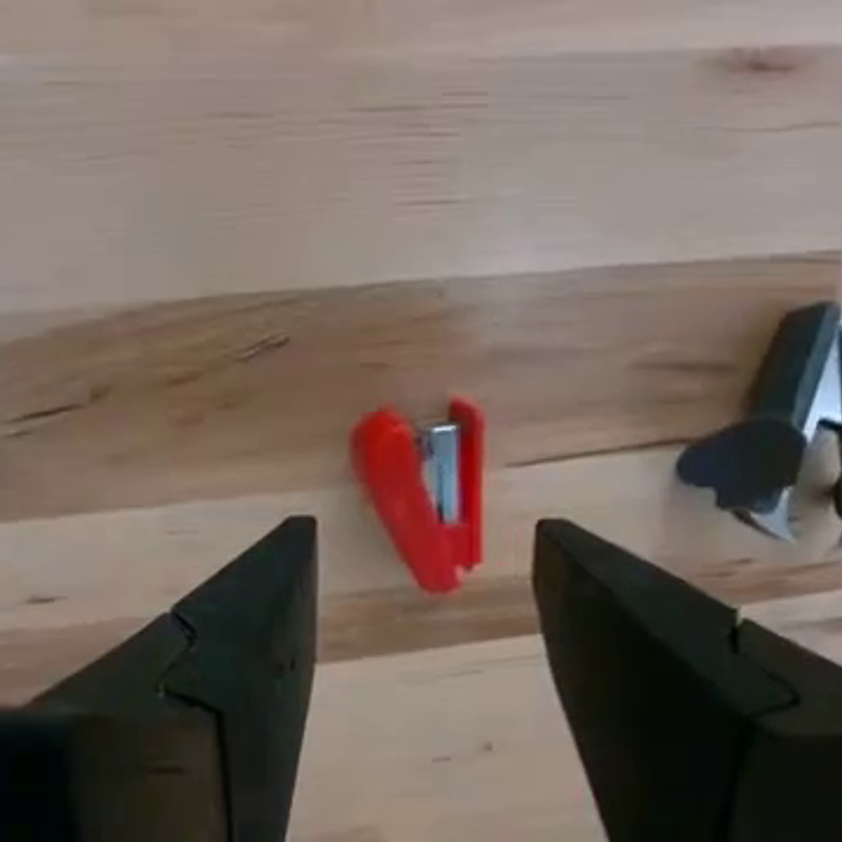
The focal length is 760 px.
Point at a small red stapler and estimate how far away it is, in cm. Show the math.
Position in the image: (424, 492)
Edges: (417, 428), (425, 587)
Span in the image = sqrt((425 - 417)^2 + (587 - 428)^2) = 159 px
Physical span: about 3.5 cm
Depth = focal length * physical span / span in the image = 760 * 3.5 / 159 = 16.7 cm
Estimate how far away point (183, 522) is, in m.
0.168
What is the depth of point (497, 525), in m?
0.179
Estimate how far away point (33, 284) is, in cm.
15.2
